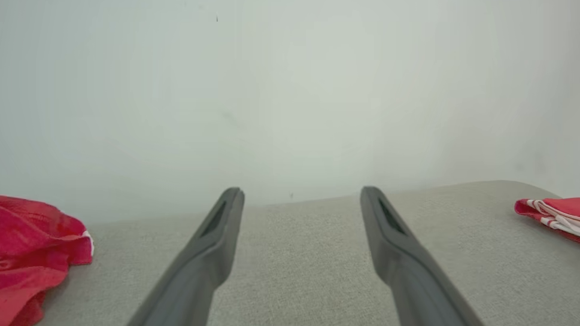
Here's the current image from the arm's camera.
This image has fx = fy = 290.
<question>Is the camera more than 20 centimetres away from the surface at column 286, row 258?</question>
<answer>yes</answer>
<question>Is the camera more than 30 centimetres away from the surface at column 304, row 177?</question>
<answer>yes</answer>
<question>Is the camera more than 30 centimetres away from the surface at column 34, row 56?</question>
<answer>yes</answer>
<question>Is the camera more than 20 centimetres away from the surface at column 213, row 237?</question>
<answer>no</answer>
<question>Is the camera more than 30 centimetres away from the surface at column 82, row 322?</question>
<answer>no</answer>
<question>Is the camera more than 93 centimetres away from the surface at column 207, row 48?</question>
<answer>no</answer>
